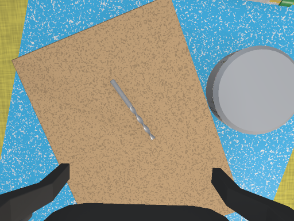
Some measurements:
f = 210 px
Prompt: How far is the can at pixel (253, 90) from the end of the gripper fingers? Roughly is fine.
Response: Approx. 13 cm

